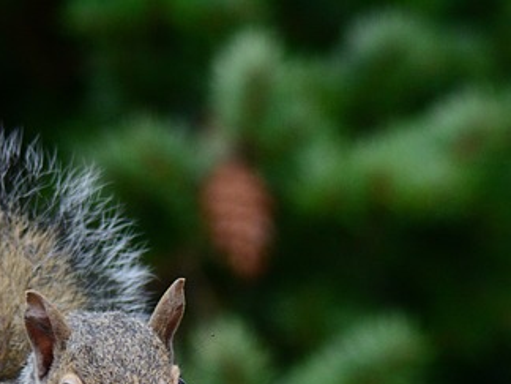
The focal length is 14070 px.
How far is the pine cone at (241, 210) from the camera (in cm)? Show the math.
Endpoints: (220, 161), (258, 274)
True size ≈ 3.9 cm
Apparent size = √((258 - 220)² + (274 - 161)²) = 119 px
Depth = focal length · true size / apparent size = 14070 · 3.9 / 119 = 461.1 cm
